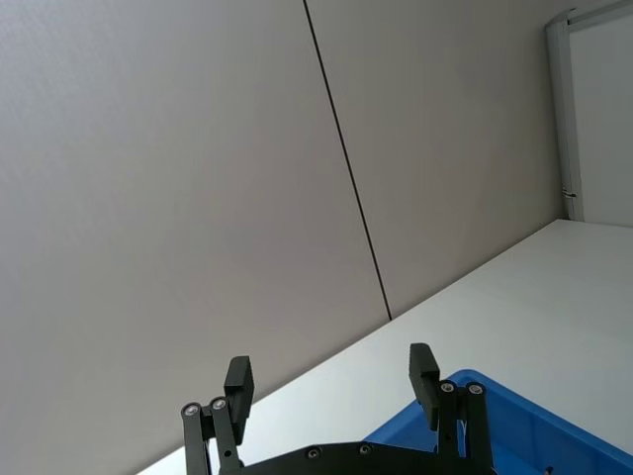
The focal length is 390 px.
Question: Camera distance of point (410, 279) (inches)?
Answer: About 24.7 in.

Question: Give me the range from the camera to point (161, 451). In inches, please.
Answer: Depth: 18.8 in.

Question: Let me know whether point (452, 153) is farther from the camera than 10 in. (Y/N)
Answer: Y

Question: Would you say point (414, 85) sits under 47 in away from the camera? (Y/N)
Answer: Y

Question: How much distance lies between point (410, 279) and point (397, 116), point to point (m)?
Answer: Approximately 0.254 m.

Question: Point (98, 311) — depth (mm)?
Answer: 426 mm.

